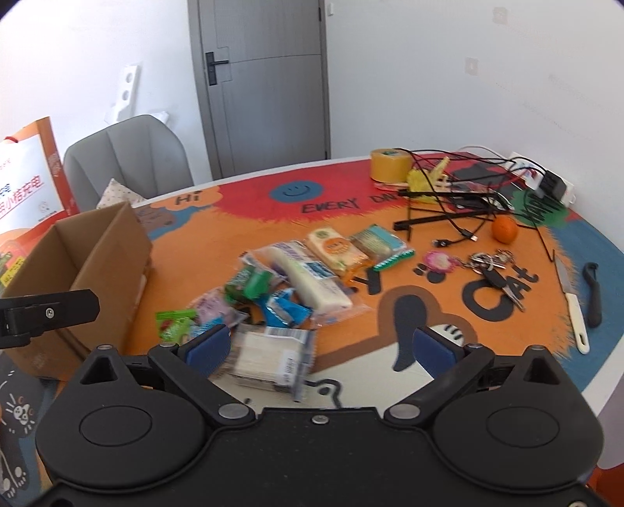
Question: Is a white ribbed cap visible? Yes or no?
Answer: No

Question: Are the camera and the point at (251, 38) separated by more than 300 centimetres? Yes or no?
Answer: No

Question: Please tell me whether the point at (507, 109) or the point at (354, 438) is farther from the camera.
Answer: The point at (507, 109) is the farther one.

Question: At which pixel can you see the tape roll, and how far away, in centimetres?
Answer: (390, 163), 50.5 centimetres

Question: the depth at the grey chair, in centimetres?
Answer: Its depth is about 82.2 centimetres.

